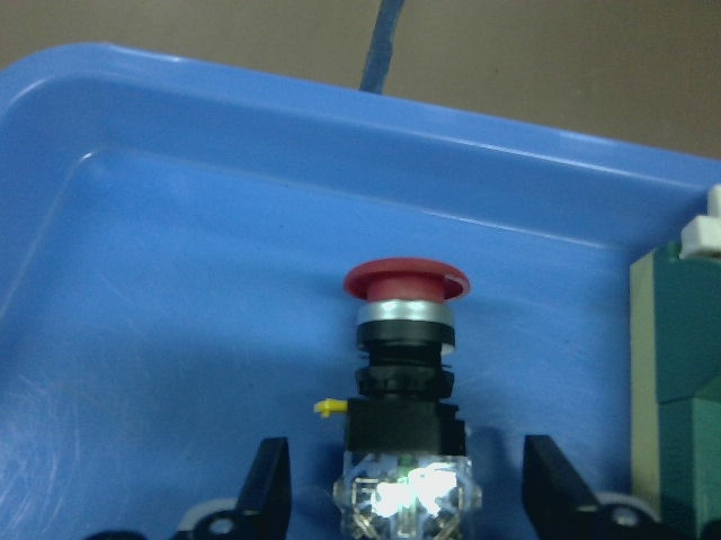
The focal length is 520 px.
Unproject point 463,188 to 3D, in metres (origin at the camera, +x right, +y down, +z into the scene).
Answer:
(0.035, -0.030, 0.184)

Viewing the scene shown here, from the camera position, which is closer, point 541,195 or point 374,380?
point 374,380

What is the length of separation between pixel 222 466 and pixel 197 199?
94 millimetres

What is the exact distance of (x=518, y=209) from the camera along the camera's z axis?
18.6 centimetres

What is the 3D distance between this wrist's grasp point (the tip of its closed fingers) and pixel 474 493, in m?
0.031

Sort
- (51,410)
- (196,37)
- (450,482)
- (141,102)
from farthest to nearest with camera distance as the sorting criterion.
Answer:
(196,37), (141,102), (51,410), (450,482)

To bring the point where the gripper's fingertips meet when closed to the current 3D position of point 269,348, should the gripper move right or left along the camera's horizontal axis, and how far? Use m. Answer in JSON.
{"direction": "left", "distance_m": 0.043}

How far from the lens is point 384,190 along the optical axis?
0.190m

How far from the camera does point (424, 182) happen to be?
185 millimetres

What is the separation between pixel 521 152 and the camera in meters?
0.173

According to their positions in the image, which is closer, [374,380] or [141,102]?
[374,380]

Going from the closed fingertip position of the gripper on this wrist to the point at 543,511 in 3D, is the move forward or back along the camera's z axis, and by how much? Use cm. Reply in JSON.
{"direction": "back", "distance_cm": 2.7}

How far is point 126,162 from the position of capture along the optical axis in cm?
19.6

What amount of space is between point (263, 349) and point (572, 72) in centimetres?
17.5

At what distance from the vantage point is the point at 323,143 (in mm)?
181

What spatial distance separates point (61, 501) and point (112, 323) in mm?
55

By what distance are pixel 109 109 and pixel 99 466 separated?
0.120m

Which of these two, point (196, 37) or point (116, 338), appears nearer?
point (116, 338)

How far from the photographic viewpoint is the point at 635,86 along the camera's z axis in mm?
225

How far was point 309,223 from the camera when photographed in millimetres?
190

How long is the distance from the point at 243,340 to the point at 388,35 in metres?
0.147

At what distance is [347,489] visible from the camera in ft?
0.438

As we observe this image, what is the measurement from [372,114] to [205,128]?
0.060 metres

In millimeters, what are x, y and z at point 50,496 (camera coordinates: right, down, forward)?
(-92, 66, 152)

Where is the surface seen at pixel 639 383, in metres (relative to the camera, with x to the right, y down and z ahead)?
(0.088, 0.036, 0.167)

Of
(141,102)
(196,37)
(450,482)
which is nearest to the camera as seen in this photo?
(450,482)

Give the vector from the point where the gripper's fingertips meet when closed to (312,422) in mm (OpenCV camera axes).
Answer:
(-28, -10, 4)
